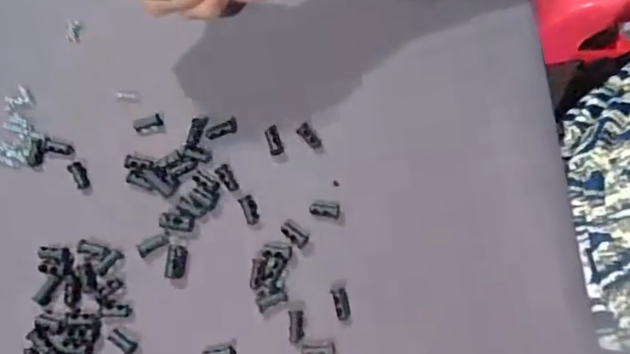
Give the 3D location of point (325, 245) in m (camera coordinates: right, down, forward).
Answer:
(0.006, 0.038, 0.313)

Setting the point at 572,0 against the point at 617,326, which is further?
the point at 572,0

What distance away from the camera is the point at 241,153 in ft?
1.092

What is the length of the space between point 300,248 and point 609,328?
0.170 m

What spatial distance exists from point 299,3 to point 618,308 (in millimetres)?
257

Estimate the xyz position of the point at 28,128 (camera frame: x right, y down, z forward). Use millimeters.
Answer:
(-177, -30, 346)

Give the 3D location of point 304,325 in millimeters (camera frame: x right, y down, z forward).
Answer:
(-6, 79, 297)

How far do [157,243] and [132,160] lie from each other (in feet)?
0.177

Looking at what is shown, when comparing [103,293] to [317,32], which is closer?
[103,293]

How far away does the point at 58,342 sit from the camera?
298mm

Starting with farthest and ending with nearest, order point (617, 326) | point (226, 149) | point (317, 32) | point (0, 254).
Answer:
point (0, 254) → point (317, 32) → point (226, 149) → point (617, 326)

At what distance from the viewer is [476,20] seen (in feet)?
1.159

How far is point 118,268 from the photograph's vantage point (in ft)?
1.026

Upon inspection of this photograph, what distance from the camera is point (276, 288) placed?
30.2 centimetres

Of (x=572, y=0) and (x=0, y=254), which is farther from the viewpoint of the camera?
(x=0, y=254)

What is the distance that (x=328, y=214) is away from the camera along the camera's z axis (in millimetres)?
315

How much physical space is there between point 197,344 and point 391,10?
0.240 m

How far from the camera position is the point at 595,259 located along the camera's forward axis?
0.990 ft

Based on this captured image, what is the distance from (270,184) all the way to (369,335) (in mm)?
101

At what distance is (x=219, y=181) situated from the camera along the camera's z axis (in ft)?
1.066

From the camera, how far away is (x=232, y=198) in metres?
0.323

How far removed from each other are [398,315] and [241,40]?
200 mm

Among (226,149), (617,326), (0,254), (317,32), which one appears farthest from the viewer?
(0,254)
